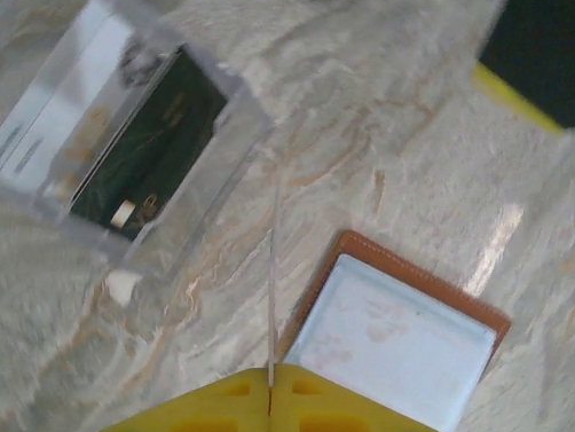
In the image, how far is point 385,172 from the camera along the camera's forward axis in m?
0.254

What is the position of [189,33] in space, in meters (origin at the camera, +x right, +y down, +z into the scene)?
(-0.055, -0.102, 0.249)

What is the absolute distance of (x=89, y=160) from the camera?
204 mm

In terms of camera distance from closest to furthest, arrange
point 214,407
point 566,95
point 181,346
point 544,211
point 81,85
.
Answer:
1. point 214,407
2. point 566,95
3. point 81,85
4. point 181,346
5. point 544,211

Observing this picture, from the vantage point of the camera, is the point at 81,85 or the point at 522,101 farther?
the point at 81,85

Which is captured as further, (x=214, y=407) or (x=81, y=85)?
(x=81, y=85)

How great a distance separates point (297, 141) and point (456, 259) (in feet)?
0.362

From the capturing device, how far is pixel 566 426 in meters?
0.255

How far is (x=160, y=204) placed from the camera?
22.9 cm

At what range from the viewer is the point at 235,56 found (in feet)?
0.821

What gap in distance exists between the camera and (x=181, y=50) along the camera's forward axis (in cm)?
19.6

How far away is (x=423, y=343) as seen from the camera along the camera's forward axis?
0.240 m

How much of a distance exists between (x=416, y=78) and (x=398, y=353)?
0.152 metres

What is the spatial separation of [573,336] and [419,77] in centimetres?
16.9

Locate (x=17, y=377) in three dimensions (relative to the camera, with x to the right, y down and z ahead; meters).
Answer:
(-0.146, 0.087, 0.232)

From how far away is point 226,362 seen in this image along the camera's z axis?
24.1 cm

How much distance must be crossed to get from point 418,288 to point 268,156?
10.8 cm
